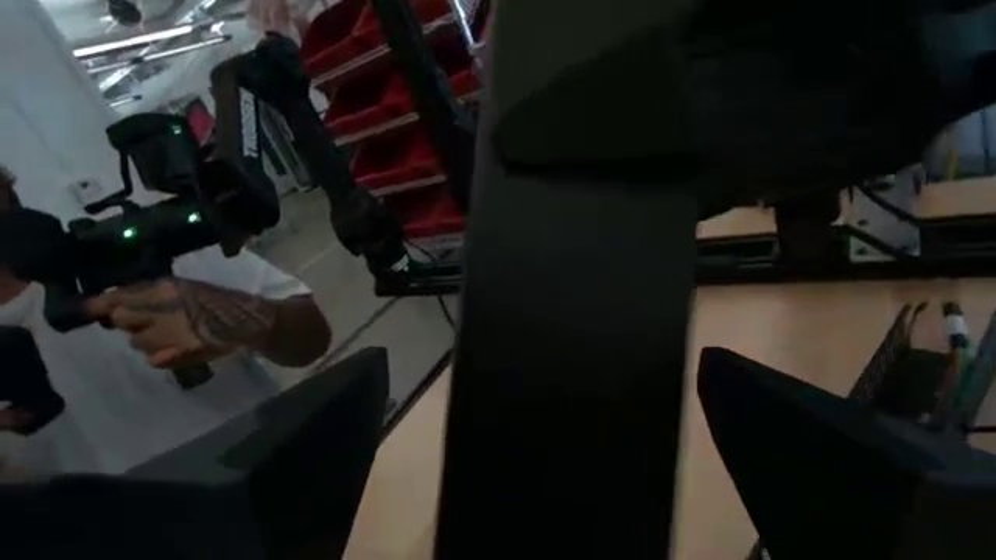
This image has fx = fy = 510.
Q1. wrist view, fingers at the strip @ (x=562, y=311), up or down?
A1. Up.

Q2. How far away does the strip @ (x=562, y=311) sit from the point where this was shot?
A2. Roughly 10.2 centimeters.

